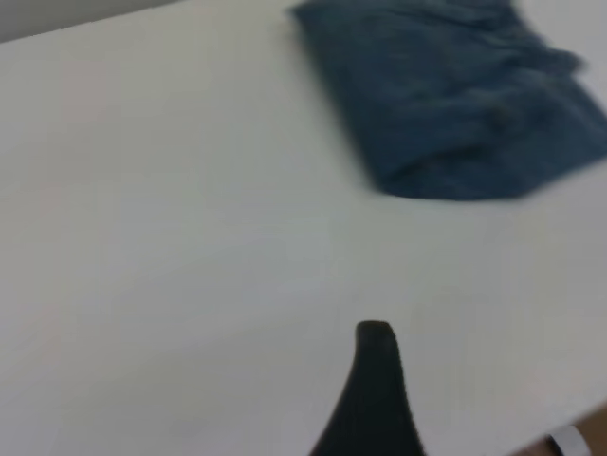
Along the optical axis, the spot at x=112, y=55 lies beyond the spot at x=13, y=351 by 19.9 centimeters.
From the pants at x=455, y=104 to the spot at x=478, y=231 it is 12.0 centimeters.
The segment joining the spot at x=13, y=351 and the spot at x=112, y=55 has a length of 35.0 centimeters.
The z-distance from the camera to the pants at x=455, y=104 is 54.6 centimeters.
The distance between the lens and the spot at x=478, y=231 is 53.3 centimeters.
Comparing the spot at x=156, y=143 with the spot at x=369, y=323, the nearer to the camera is the spot at x=369, y=323.
